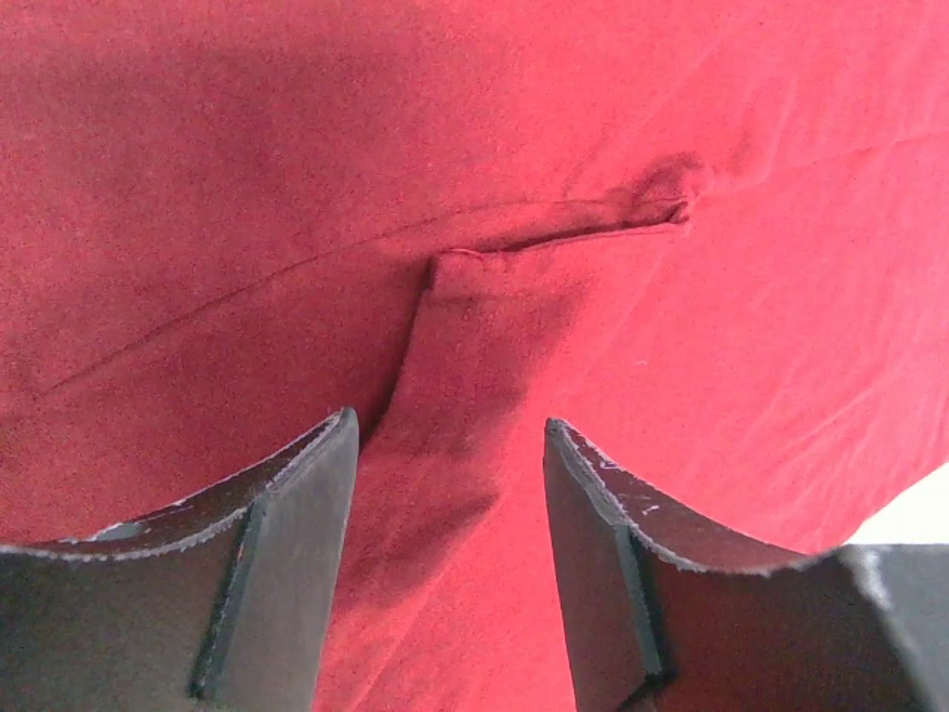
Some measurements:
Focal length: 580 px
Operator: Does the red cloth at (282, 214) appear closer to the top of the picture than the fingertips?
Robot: yes
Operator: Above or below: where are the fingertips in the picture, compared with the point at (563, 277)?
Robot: below
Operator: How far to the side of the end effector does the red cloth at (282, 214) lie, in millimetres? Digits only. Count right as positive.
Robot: -41
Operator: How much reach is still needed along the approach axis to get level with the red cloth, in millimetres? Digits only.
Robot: 37
